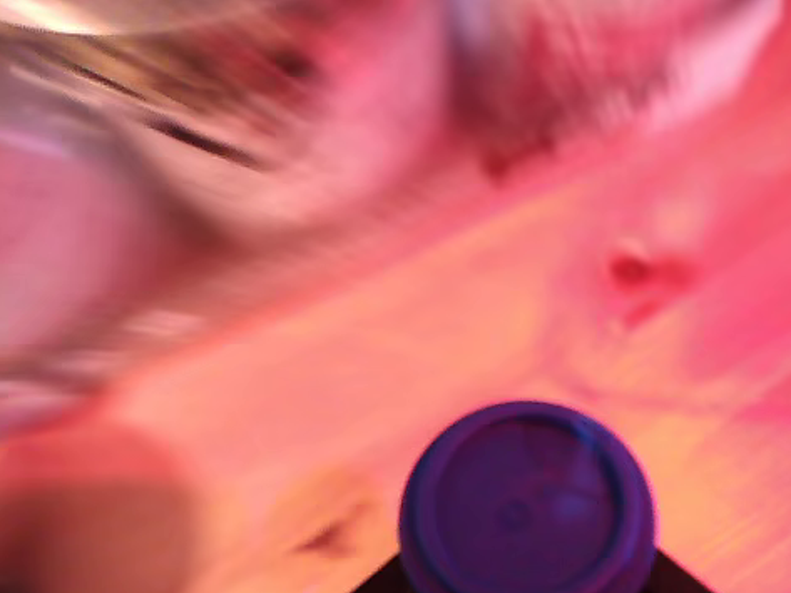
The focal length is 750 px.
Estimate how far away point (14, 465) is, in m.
0.26
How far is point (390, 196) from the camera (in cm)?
23.2
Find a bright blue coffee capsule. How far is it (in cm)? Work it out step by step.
Location: (529, 547)
Edge pixels: (400, 528), (654, 528)
Size in pixels = 654 − 400 = 254 px
Physical size ≈ 3.2 cm
Depth = focal length × physical size / size in pixels = 750 × 3.2 / 254 = 9.4 cm
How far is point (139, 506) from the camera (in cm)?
26.2
